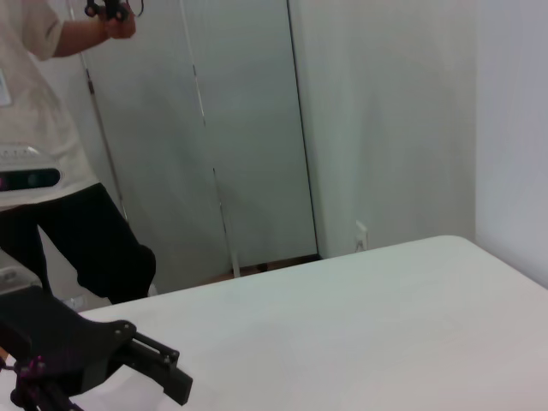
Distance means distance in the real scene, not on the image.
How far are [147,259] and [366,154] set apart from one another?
2.132 feet

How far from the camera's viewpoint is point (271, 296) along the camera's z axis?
2.189 ft

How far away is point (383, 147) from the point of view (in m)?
1.264

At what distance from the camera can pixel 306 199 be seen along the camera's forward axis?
207.5cm

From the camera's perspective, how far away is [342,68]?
1.412 metres

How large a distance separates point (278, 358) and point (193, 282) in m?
1.673

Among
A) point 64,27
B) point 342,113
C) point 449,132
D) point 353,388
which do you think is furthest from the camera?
point 342,113

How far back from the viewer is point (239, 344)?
57.6 centimetres

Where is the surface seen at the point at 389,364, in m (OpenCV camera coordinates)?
(0.109, 0.157, 0.519)

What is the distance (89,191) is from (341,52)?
2.437 feet

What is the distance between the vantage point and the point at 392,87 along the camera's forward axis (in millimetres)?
1152

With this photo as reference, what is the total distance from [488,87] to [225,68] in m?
1.328

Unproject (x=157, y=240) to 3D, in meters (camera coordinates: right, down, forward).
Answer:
(-0.489, 0.133, 2.069)

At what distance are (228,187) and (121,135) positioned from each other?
43.8 cm

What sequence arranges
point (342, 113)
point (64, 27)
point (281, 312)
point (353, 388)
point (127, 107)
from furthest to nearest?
point (127, 107), point (342, 113), point (64, 27), point (281, 312), point (353, 388)

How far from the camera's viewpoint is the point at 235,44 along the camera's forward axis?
1.818 metres

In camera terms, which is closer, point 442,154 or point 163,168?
point 442,154

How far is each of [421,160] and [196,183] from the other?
110.9 cm

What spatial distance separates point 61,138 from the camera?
3.846 ft

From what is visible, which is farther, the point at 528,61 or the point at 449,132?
the point at 449,132

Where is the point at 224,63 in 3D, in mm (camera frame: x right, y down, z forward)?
(-195, -507, 1840)

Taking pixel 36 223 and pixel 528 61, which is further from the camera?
pixel 36 223

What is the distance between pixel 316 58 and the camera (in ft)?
5.290
